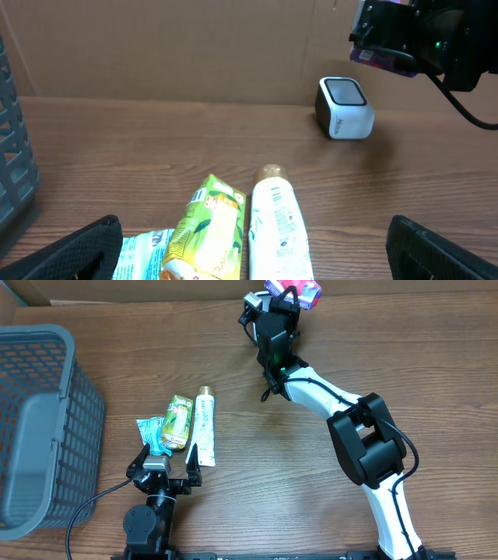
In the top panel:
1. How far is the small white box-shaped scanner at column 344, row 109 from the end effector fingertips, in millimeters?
I estimate 432 millimeters.
